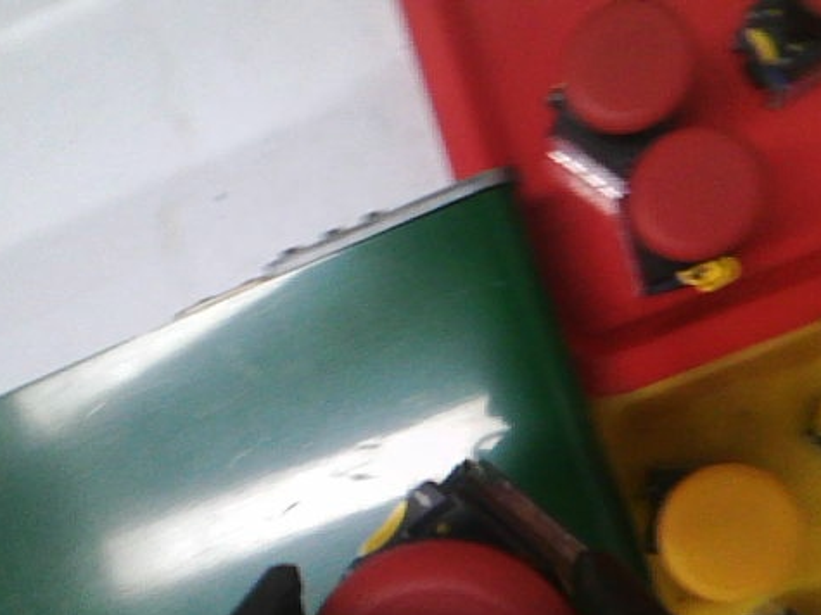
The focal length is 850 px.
Determine the physical width of the yellow button @ x=731, y=526. Report lengths in cm. Roughly is fine. Spell it out.
Four centimetres

Give me the direct distance from the red cap @ x=631, y=50 to the yellow button @ x=731, y=526. Report lengths in cm. Roughly is fine. Spell it out.
Fourteen centimetres

Can you tell how far the red cap @ x=631, y=50 is from the camera, in cm? Roughly is fine. Spell it out.
Twenty-four centimetres

